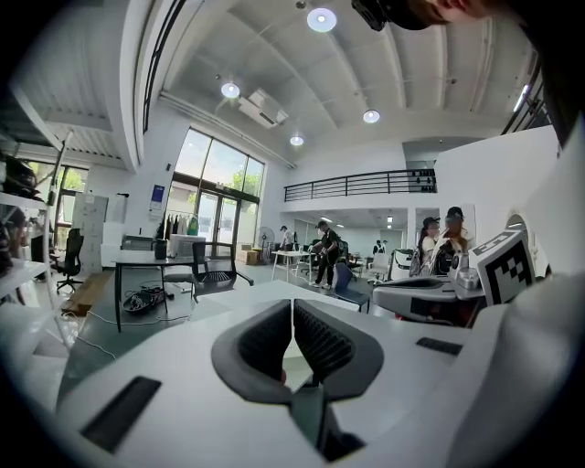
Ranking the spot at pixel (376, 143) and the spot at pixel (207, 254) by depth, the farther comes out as the spot at pixel (376, 143).
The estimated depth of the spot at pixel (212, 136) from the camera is 4.26m.
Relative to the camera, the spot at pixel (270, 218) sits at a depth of 6.44m.
